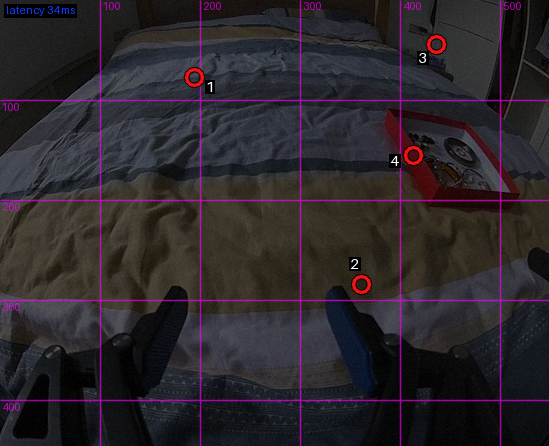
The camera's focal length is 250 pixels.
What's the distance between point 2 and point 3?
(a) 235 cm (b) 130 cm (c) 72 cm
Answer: a
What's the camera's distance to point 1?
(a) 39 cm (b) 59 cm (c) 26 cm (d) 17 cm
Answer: b
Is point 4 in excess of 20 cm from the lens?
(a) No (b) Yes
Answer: b
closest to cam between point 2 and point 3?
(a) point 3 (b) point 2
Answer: b
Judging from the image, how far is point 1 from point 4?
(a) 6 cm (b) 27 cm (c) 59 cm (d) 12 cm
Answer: c
